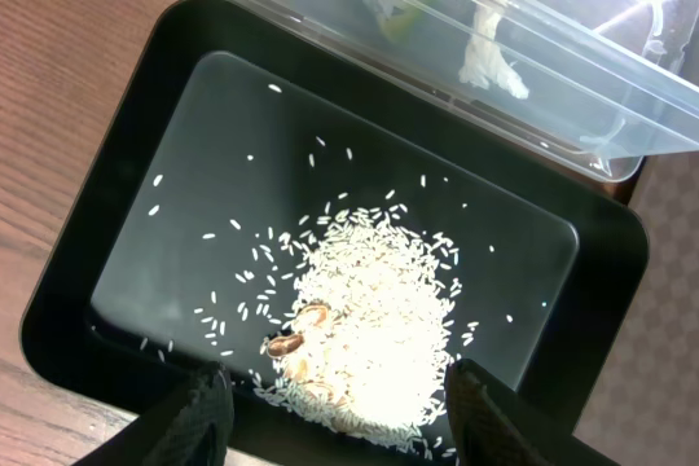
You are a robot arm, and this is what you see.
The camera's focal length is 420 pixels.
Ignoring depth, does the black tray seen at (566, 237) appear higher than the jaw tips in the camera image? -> Yes
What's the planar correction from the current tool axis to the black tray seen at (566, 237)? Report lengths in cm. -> Right by 14.2 centimeters, down by 4.2 centimeters
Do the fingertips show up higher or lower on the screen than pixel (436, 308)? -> Lower
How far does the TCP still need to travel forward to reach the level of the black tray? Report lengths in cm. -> Approx. 15.8 centimeters
